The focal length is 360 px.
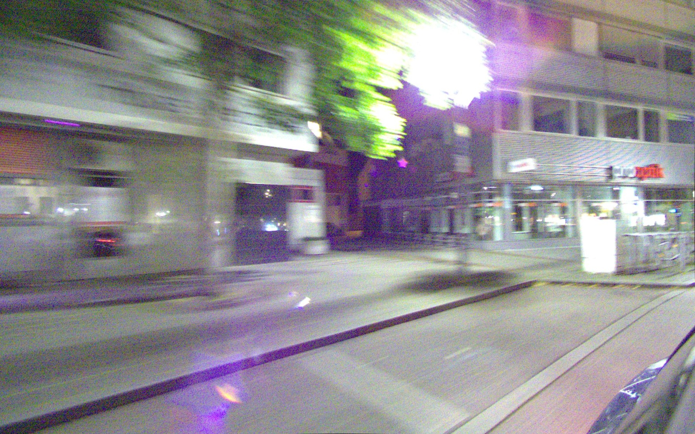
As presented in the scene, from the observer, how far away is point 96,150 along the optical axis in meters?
7.73

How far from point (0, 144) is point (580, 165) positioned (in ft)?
63.3

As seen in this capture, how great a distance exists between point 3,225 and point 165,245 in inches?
119

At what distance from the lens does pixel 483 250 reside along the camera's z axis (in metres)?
15.2

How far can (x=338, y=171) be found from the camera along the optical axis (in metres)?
39.9

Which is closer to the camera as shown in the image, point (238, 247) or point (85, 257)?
point (85, 257)

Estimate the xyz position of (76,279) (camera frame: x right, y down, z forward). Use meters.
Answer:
(-5.75, 1.39, 7.75)

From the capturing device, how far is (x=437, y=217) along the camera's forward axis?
68.0 feet

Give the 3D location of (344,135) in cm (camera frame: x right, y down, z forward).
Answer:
(3, -191, 916)

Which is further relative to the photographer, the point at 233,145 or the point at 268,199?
the point at 268,199

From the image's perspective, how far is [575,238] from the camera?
17.5 metres

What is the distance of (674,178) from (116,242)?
2364cm

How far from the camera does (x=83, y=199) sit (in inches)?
313

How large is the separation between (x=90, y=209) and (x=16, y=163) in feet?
5.01

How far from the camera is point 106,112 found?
294 inches

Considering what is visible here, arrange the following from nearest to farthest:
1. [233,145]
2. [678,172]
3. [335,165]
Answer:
[233,145] < [678,172] < [335,165]

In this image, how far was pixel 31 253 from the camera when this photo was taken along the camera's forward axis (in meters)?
7.46

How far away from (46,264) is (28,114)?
2982 mm

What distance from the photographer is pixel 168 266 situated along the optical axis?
29.7 feet

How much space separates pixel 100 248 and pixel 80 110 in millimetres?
2873

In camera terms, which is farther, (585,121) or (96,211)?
(585,121)

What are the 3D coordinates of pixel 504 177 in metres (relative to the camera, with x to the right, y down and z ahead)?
(6.43, -1.38, 14.35)

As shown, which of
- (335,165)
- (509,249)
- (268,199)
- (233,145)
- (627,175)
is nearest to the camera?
(233,145)
